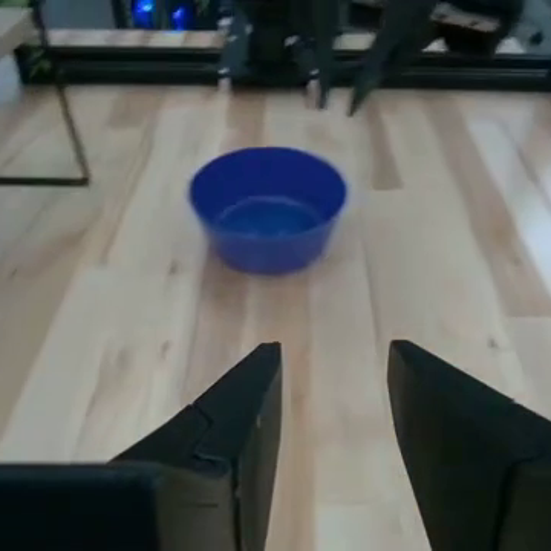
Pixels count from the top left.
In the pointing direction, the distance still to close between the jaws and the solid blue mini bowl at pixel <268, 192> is 0.335 m.
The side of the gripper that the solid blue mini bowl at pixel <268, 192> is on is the left.
